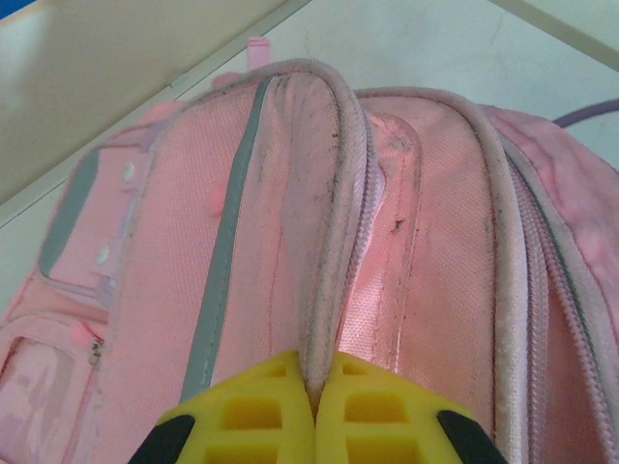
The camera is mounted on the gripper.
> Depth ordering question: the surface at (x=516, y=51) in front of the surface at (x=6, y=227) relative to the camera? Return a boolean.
false
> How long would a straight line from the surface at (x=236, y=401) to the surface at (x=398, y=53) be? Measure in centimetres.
Around 49.3 cm.
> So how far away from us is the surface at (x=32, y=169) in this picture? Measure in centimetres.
It's about 39.6 cm away.
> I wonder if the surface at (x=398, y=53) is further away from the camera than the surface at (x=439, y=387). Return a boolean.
true
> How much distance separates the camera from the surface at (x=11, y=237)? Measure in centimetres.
About 36.5 cm from the camera.
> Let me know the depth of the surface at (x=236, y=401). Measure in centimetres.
Close to 7.0 cm.
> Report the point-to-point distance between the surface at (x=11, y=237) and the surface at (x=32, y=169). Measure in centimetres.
Approximately 7.7 cm.
